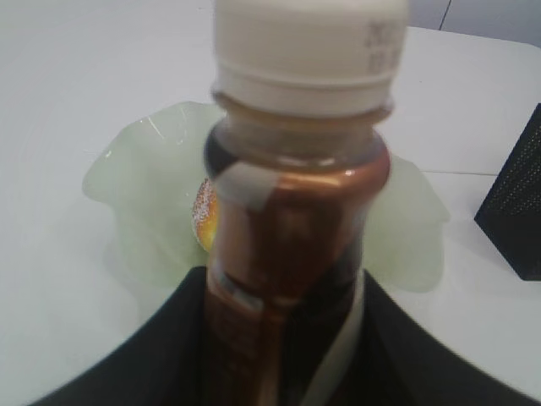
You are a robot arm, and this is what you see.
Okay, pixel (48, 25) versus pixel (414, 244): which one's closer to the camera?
For pixel (48, 25) versus pixel (414, 244), closer to the camera is pixel (414, 244).
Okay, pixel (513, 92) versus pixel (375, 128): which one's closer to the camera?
For pixel (513, 92) versus pixel (375, 128), closer to the camera is pixel (375, 128).
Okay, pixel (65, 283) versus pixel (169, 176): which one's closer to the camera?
For pixel (65, 283) versus pixel (169, 176), closer to the camera is pixel (65, 283).
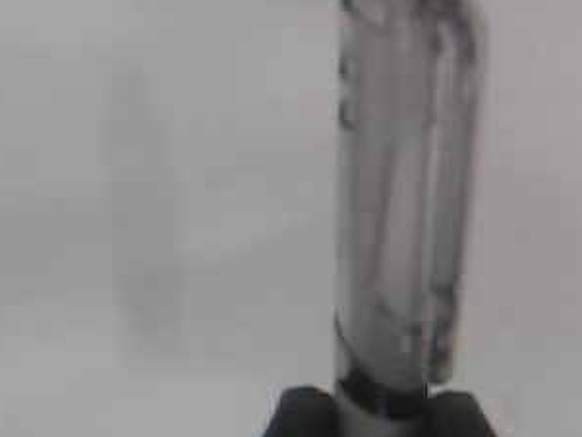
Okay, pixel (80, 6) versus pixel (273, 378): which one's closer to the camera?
For pixel (80, 6) versus pixel (273, 378), closer to the camera is pixel (80, 6).
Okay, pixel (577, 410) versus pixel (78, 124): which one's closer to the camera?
For pixel (577, 410) versus pixel (78, 124), closer to the camera is pixel (78, 124).
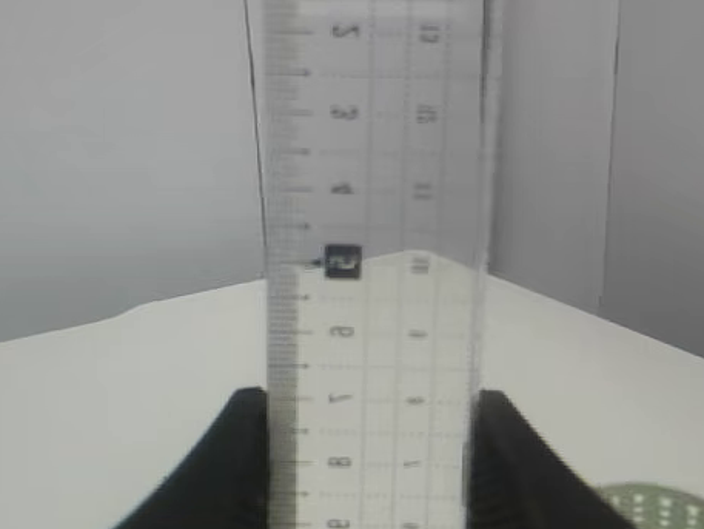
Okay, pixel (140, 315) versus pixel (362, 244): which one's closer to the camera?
For pixel (140, 315) versus pixel (362, 244), closer to the camera is pixel (362, 244).
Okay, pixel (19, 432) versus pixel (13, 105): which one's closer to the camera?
For pixel (19, 432) versus pixel (13, 105), closer to the camera is pixel (19, 432).
